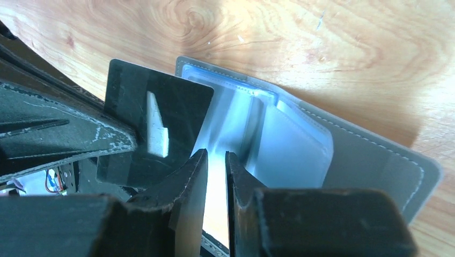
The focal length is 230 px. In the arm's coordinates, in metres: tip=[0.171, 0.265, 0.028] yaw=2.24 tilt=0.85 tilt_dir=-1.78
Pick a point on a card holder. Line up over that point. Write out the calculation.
Card holder: pixel (373, 163)
Spot straight below the gripper: (221, 152)
Error right in the picture ~ 0.084 m
Error up in the picture ~ 0.010 m, after correcting for the viewing angle (in raw pixels, the point is below the landing spot)
Picture right, in the arm's axes = (cos(yaw), sin(yaw)) = (cos(2.24), sin(2.24)) = (-0.620, 0.784)
Picture up, in the arm's axes = (-sin(yaw), cos(yaw)) = (-0.784, -0.620)
Move = error right * picture right + error up * picture up = 0.084 * (-0.620, 0.784) + 0.010 * (-0.784, -0.620) = (-0.060, 0.060) m
Goal = tip + move = (0.171, 0.265) + (-0.060, 0.060) = (0.111, 0.325) m
Distance to move = sqrt((-0.060)**2 + 0.060**2) = 0.085 m
Lined up before the move (within 0.02 m)? 0.085 >= 0.02, so no
